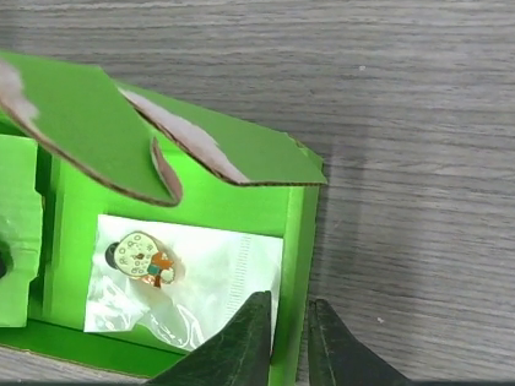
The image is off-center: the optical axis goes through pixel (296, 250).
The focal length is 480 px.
Estimate the small packet's position minus the fingertip point, component-wise along the camera axes x right, y down, z forward, in inches.

(-1.6, -0.3, 0.9)

